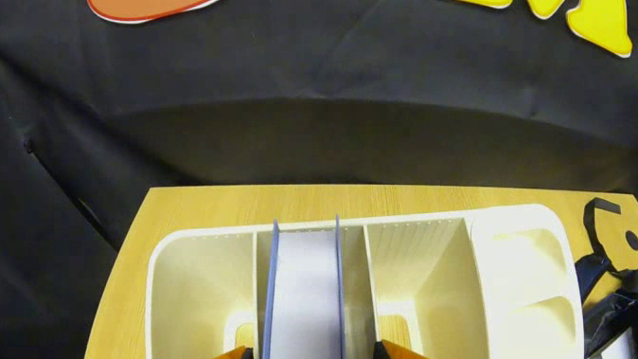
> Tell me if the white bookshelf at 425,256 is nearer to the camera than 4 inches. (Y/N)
N
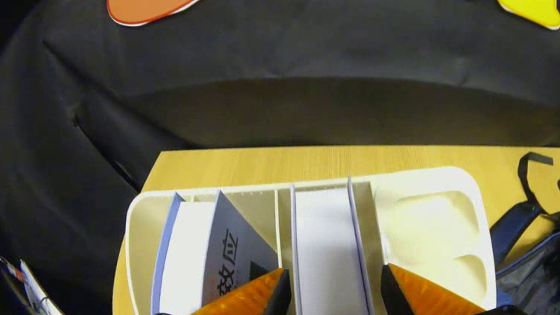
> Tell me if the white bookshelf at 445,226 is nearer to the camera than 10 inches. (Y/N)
Y
